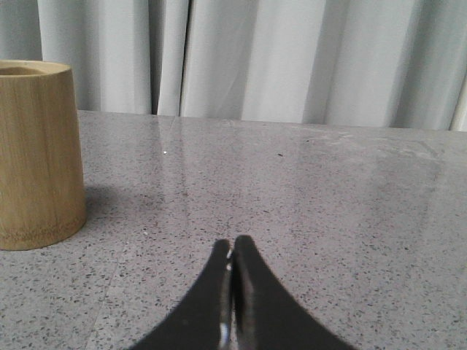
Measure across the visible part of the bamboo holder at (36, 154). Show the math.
Real size ≈ 14.8 cm
Opposite edges: (43, 62), (43, 246)
Apparent size = 246 - 62 = 184 px
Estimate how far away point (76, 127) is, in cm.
26.2
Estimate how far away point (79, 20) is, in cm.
63.2
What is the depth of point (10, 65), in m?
0.279
